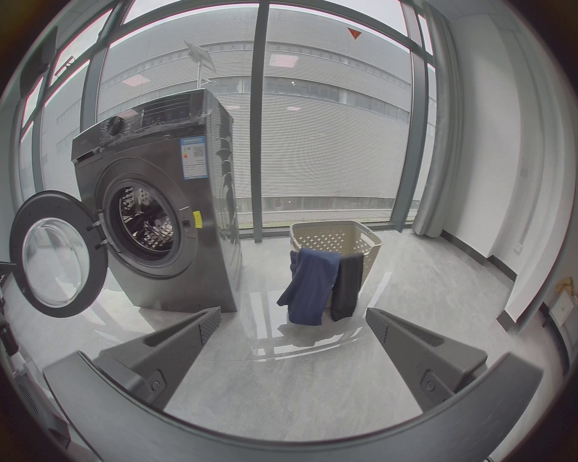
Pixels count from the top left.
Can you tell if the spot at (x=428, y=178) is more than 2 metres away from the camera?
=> No.
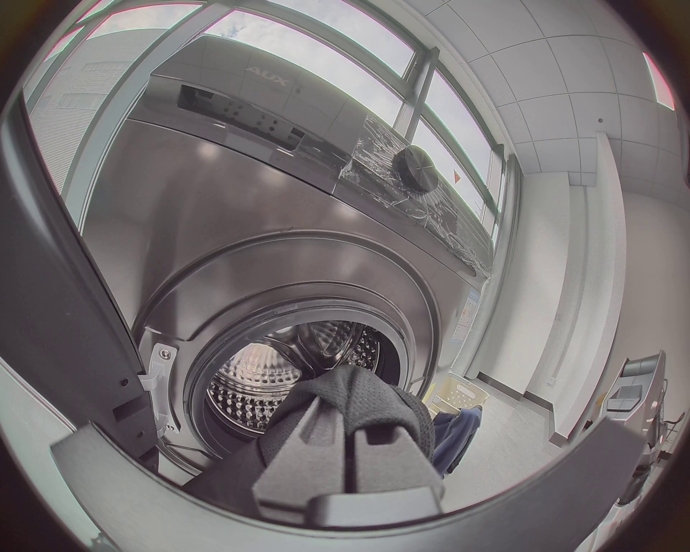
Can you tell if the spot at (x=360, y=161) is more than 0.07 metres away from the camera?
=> Yes.
